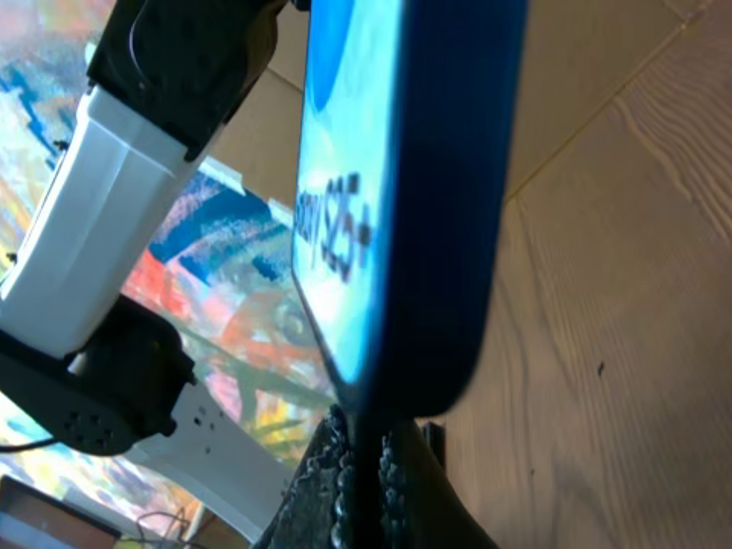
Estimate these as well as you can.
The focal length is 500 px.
- How far away does point column 113, row 281 sit from the point where this was shot in inches? Use a full sentence.
- The camera depth at point column 113, row 281 is 11.1 inches.
- Quick one: depth of point column 459, row 427 in inches? Use a full sentence.
- The camera's distance to point column 459, row 427 comes out to 24.9 inches.
- Which is further into the scene, point column 725, row 244 or point column 516, row 397? Use a full sentence.
- Looking at point column 725, row 244 and point column 516, row 397, the one further back is point column 516, row 397.
- Work out how far point column 726, row 206 is from the camera's viewpoint. [inches] Use a full sentence.
- The estimated depth of point column 726, row 206 from the camera is 17.8 inches.
- Work out how far point column 688, row 470 is from point column 726, row 206. [inches] Use a full sentence.
- Measured point to point, point column 688, row 470 and point column 726, row 206 are 9.5 inches apart.
- Depth of point column 688, row 470 from the viewer in inches? Use a full sentence.
- The camera is separated from point column 688, row 470 by 14.3 inches.
